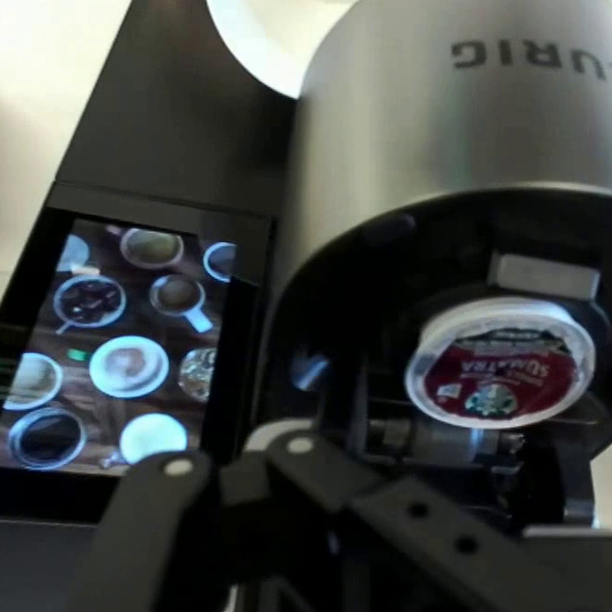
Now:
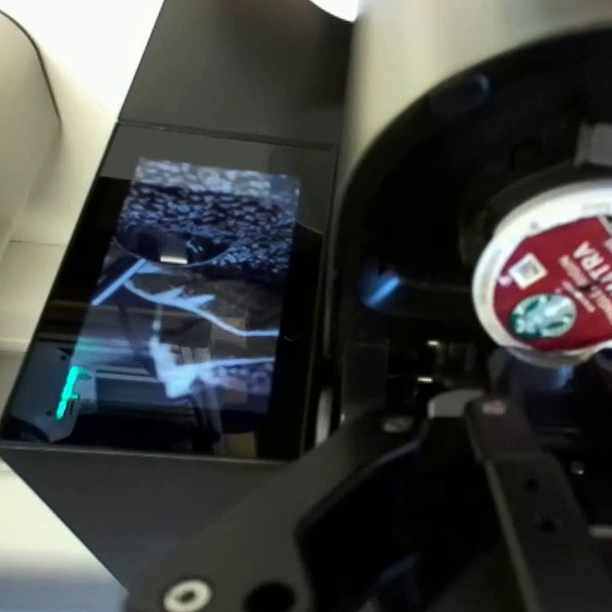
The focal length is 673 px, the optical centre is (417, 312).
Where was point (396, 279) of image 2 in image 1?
[324, 361]
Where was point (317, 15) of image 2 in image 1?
[257, 81]
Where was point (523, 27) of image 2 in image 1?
[448, 182]
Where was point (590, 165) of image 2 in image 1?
[500, 288]
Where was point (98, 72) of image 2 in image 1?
[26, 100]
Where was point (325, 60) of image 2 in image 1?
[263, 127]
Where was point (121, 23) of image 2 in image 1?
[55, 56]
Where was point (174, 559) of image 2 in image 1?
on the gripper
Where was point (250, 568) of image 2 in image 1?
on the gripper
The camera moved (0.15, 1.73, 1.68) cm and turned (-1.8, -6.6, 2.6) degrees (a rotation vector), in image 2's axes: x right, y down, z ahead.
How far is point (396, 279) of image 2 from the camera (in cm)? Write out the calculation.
Same point in image 1: (324, 361)
Lens distortion: small
Corrected for the turn = (324, 361) rotated by (1.8, 6.6, -2.6) degrees = (404, 342)
Parallax in y = 342 - 279 = 63 px
Pixels from centre = 342 - 312 = 30 px
Depth = (focal length * move down - pixels from centre * move ahead) / parallax = (673 * 1.73 - 30 * 1.68) / 63 = (1164.29 - 50.4) / 63 = 1113.89 / 63 = 17.7 cm
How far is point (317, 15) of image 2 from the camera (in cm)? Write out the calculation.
Same point in image 1: (257, 81)
Lens distortion: small
Corrected for the turn = (257, 81) rotated by (1.8, 6.6, -2.6) degrees = (325, 68)
Parallax in y = 68 - 15 = 53 px
Pixels from centre = 68 - 312 = -244 px
Depth = (focal length * move down - pixels from centre * move ahead) / parallax = (673 * 1.73 - (-244) * 1.68) / 53 = (1164.29 - (-409.92)) / 53 = 1574.21 / 53 = 29.7 cm
